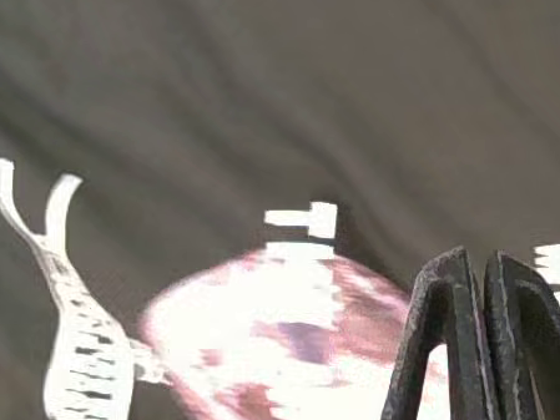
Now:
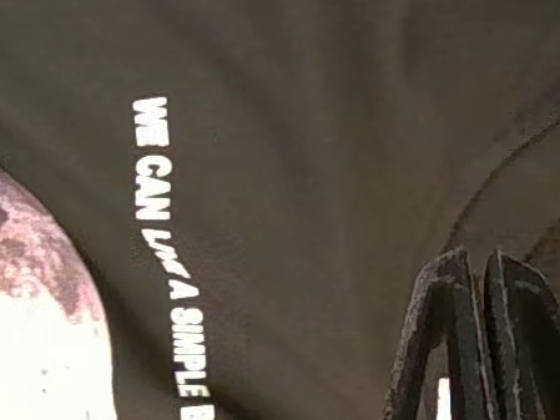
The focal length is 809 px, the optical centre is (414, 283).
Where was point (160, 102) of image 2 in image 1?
out of view
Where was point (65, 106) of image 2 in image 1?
[481, 250]
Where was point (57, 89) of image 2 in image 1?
[476, 236]
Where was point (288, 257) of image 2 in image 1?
out of view
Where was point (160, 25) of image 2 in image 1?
out of view
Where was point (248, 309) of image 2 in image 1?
out of view
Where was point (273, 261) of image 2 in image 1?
out of view
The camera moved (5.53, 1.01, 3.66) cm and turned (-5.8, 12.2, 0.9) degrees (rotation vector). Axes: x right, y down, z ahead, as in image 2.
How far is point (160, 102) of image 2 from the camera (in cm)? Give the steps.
In image 1: out of view, so can't triangulate
Estimated depth ≈ 19.4 cm
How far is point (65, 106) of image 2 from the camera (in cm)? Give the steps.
In image 1: (481, 250)
Lens distortion: small
Corrected for the turn = (481, 250) rotated by (5.8, -12.2, -0.9) degrees = (306, 167)
Disparity in x = 306 − 65 = 241 px
Pixels from centre = 306 − 414 = -108 px
Depth = (focal length × move right − pixels from centre × move ahead) ÷ disparity = (809 × 5.53 − (-108) × 3.66) ÷ 241 = (4473.77 − (-395.28)) ÷ 241 = 4869.05 ÷ 241 = 20.2 cm
